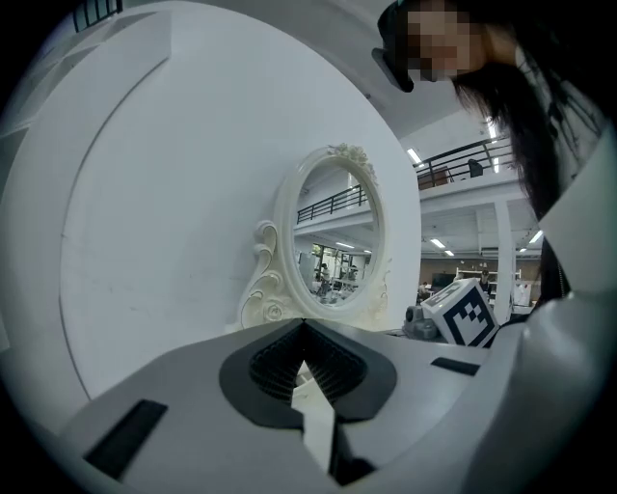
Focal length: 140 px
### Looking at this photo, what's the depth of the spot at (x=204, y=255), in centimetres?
33.6 cm from the camera.

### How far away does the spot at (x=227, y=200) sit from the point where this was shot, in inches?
About 14.4 in from the camera.

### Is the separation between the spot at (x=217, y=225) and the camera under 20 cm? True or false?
false

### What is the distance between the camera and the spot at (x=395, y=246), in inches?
Its depth is about 28.9 in.

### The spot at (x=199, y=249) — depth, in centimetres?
32.9 cm, roughly.

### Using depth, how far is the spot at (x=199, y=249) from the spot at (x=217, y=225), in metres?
Somewhere around 0.080 m.

